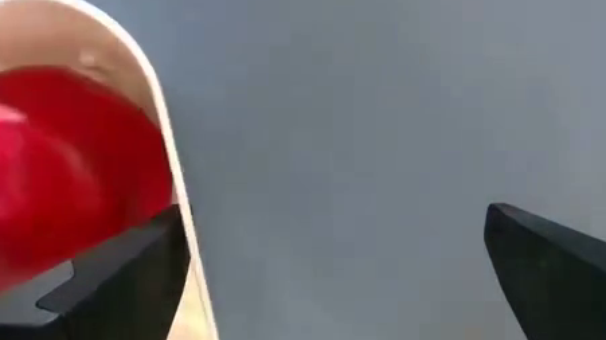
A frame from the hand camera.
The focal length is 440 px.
Estimate the distance that separates pixel (308, 210) and the end wall at (199, 333). (Unit: cm) Just the number.
6.8
How far from the camera would you say the end wall at (199, 333) is, in cm? Just the number.
18.2
Estimate depth: pixel (308, 210). (Unit: cm) Just the number.
18.5
I want the one farther from the camera, pixel (126, 26) or pixel (411, 268).
pixel (411, 268)
Distance of pixel (450, 104) from the lens, in cm? Just the number.
19.1
